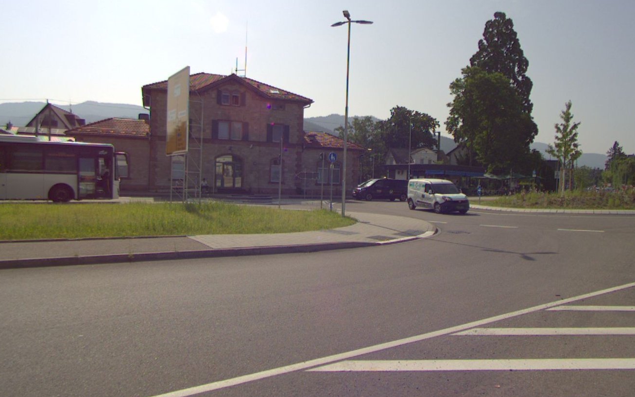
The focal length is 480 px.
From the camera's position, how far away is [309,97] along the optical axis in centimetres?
4504

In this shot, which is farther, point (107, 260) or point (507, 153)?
point (507, 153)

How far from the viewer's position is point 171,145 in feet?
70.4

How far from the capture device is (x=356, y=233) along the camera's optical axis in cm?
1429

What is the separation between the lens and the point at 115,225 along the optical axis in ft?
40.7

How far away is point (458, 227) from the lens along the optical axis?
56.7 feet

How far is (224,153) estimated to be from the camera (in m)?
46.8

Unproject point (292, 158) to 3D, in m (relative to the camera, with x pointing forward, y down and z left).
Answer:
(45.48, -3.69, 2.40)

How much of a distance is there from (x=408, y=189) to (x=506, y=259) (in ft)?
63.1

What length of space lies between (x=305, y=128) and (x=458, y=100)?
27.2 metres

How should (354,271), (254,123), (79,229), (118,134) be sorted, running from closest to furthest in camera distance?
(354,271) < (79,229) < (118,134) < (254,123)

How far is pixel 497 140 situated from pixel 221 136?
39.8 m

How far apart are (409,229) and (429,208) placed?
1047 cm

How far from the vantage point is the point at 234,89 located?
47.4m

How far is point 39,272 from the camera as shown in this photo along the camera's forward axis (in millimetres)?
7742

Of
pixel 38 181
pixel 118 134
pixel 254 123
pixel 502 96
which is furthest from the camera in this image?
pixel 502 96

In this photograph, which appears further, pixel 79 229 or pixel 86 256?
pixel 79 229

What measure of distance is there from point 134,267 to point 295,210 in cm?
1153

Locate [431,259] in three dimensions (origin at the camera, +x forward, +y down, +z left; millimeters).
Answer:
(10185, 1239, -2386)

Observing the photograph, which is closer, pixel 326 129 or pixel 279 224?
pixel 279 224

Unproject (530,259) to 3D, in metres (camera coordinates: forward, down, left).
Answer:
(10.46, 1.27, -4.58)

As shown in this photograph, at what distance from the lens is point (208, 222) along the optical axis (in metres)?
14.0

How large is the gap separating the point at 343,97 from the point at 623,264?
12.7 metres
